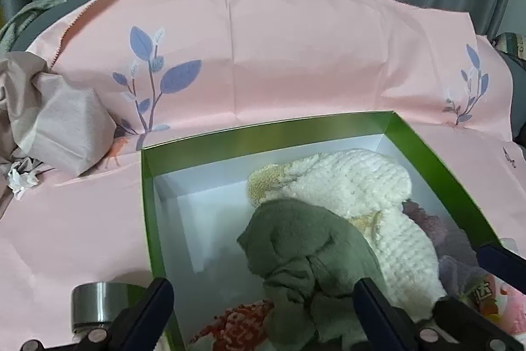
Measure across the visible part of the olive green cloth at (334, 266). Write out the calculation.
True size ≈ 6.7 cm
Edges: (264, 289), (374, 254)
Size in the image = √((374 - 264)² + (289 - 254)²) = 115 px
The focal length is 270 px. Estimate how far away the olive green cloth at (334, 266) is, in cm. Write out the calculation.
Distance = focal length × true size / size in the image = 270 × 6.7 / 115 = 15.7 cm
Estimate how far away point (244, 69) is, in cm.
31.5
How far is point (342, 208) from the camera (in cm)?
16.4
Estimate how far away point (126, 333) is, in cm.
7.2
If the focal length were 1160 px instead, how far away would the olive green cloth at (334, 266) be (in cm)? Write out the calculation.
Distance = focal length × true size / size in the image = 1160 × 6.7 / 115 = 67.6 cm
